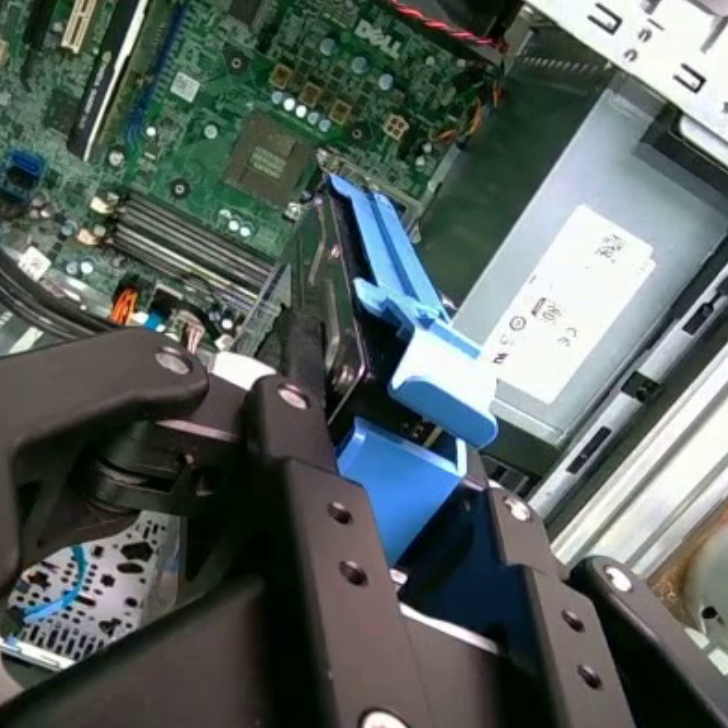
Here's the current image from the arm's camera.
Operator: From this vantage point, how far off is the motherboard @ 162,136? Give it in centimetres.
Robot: roughly 40.7 centimetres
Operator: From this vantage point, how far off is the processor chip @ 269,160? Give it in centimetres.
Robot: roughly 41.3 centimetres
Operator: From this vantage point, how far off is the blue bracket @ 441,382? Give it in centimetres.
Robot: roughly 12.9 centimetres
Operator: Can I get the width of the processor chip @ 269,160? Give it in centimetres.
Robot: roughly 4.0 centimetres
